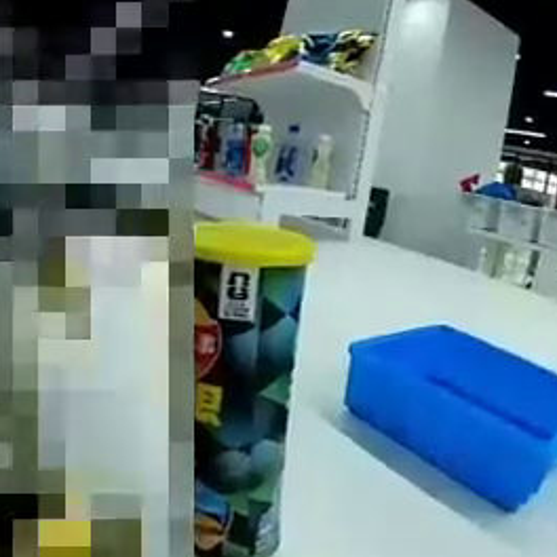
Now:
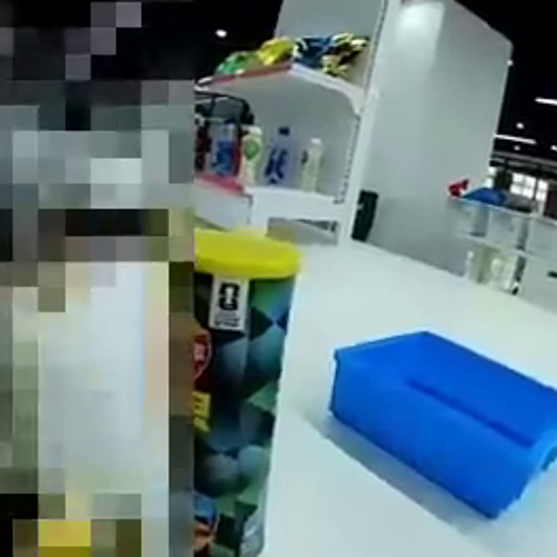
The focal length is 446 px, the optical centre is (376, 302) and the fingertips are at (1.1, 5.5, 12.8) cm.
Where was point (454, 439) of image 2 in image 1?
[473, 434]
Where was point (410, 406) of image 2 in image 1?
[427, 400]
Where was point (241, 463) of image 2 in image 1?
[254, 459]
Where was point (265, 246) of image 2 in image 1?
[276, 236]
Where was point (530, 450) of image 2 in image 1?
[549, 443]
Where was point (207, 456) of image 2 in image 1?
[219, 453]
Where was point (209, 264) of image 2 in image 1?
[218, 254]
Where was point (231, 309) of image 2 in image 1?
[240, 298]
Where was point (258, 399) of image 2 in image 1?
[271, 392]
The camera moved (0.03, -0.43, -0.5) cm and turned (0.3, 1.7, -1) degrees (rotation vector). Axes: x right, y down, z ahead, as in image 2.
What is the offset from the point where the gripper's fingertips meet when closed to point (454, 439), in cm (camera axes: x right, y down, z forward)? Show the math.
Same point in image 1: (473, 434)
Lens distortion: small
Without the rotation = (473, 434) rotated by (-0.3, -1.7, 1) degrees = (457, 437)
Disparity in x = 457 - 454 = 3 px, too small to triangulate
Estimated depth: about 36.2 cm
Right of the camera: about 6.6 cm
Down from the camera: about 11.6 cm
From the fingertips = (right, down, depth) - fingertips = (6.6, 11.6, 36.2) - (1.1, 5.5, 12.8) = (5.5, 6.1, 23.4) cm
If I closed now, would that point be between the fingertips? no
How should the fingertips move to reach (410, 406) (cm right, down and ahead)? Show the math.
Same point in image 1: (427, 400)
Lens distortion: small
Without the rotation = (427, 400) rotated by (-0.3, -1.7, 1) degrees = (412, 403)
Disparity in y = 403 - 406 = -3 px, too small to triangulate
Estimated depth: about 39.0 cm
Right of the camera = (x - centre x) * depth / focal length = (410 - 376) * 39.0 / 446 = 3.0 cm
Down from the camera = (y - centre y) * depth / focal length = (406 - 302) * 39.0 / 446 = 9.1 cm
From the fingertips = (right, down, depth) - fingertips = (3.0, 9.1, 39.0) - (1.1, 5.5, 12.8) = (1.9, 3.6, 26.2) cm
If I closed now, would that point be between the fingertips? no
